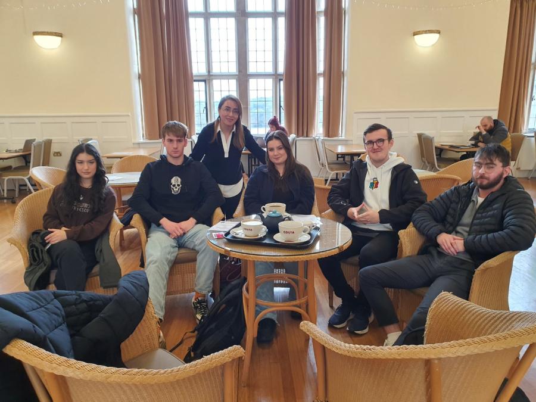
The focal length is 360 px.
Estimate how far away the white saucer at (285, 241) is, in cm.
154.7
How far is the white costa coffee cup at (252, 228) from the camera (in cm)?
156.3
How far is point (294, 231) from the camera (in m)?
1.498
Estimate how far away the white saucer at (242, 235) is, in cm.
161.7
